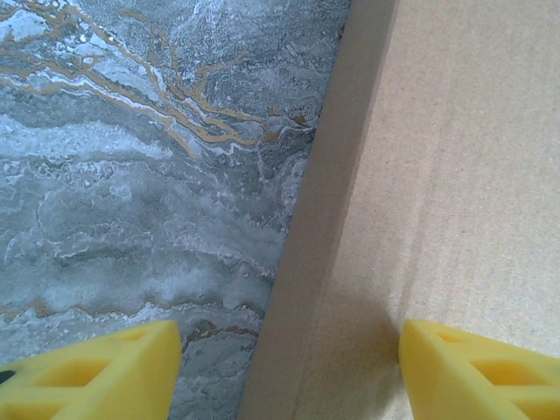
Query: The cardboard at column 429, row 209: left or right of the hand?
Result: right
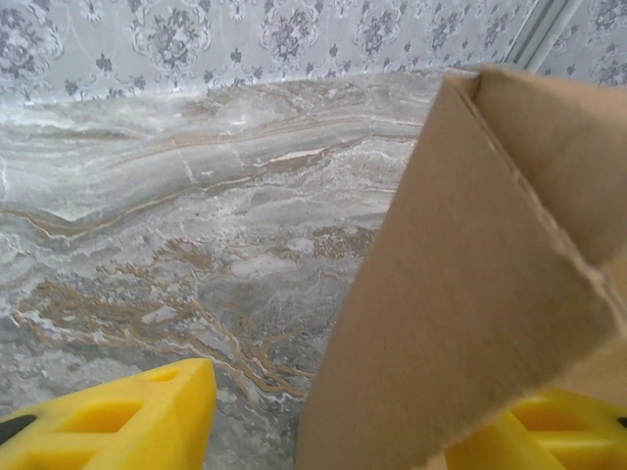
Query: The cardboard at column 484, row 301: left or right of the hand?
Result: right
